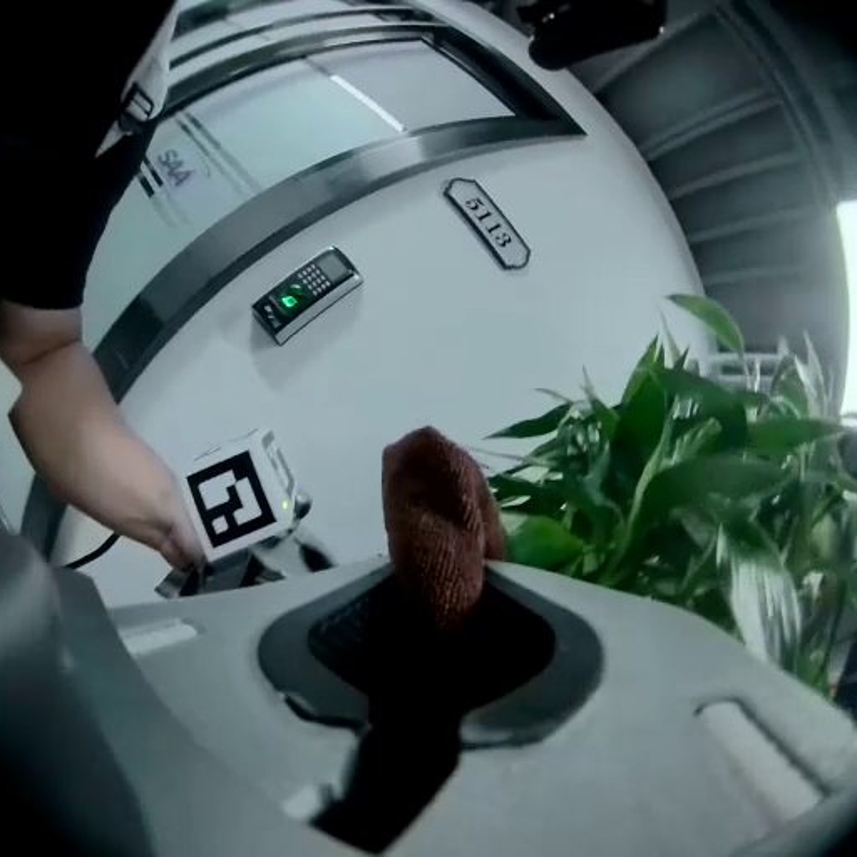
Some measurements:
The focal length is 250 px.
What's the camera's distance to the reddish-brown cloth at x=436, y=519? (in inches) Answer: 3.3 inches
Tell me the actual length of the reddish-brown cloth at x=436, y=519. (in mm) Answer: 70 millimeters
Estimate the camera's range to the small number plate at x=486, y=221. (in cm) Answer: 49.0 centimeters
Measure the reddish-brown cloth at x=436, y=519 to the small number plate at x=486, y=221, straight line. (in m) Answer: 0.666 meters
